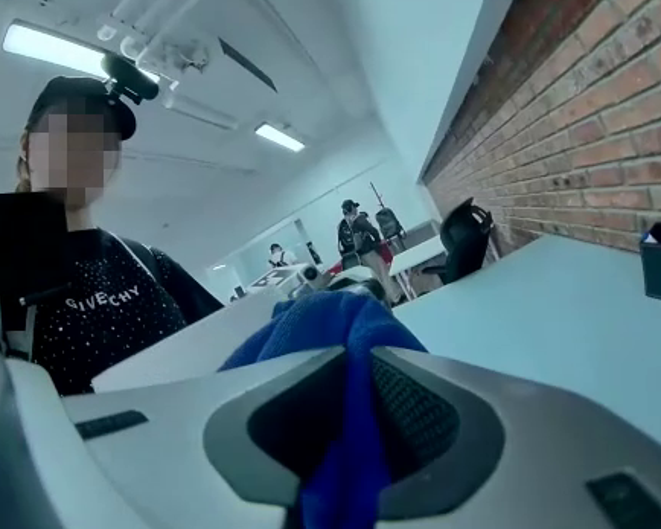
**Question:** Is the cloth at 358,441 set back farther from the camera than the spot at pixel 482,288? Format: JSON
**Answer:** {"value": false}

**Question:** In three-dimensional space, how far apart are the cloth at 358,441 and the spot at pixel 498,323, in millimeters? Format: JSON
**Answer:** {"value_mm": 589}

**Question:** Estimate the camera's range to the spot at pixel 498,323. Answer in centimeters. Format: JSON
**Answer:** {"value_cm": 50.6}

